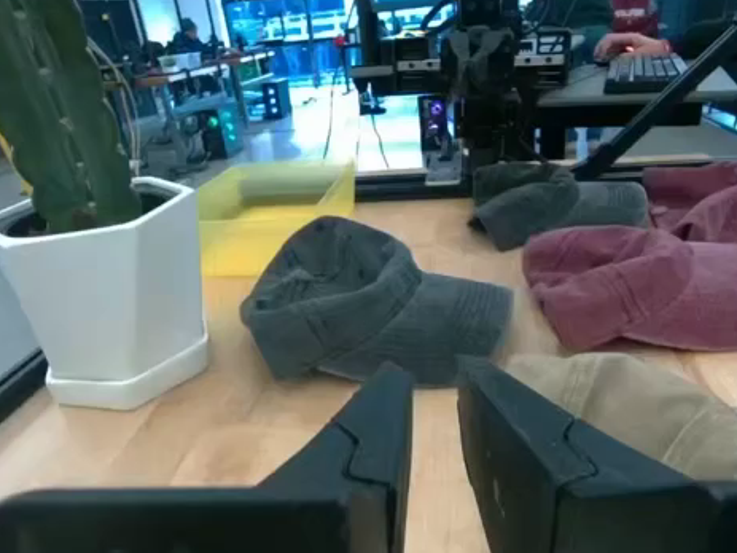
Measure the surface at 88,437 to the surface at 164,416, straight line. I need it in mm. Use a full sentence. A straight line from the surface at 88,437 to the surface at 164,416 would be 50 mm long.
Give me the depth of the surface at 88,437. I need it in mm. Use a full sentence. The estimated depth of the surface at 88,437 from the camera is 348 mm.
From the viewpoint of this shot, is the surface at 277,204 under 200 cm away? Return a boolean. True
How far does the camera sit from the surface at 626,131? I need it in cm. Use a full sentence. In camera coordinates, the surface at 626,131 has a depth of 66.6 cm.
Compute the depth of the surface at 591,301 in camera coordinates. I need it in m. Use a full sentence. Seen from the camera, the surface at 591,301 lies at a depth of 0.372 m.
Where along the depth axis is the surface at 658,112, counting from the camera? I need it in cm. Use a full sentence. In this image, the depth of the surface at 658,112 is roughly 64.9 cm.
